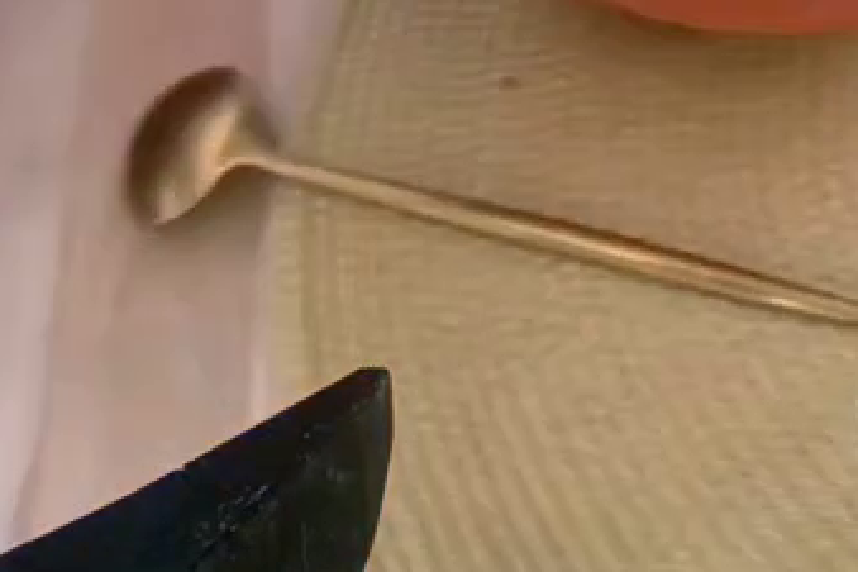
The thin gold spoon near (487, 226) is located 7.9 centimeters from the end effector's fingertips.
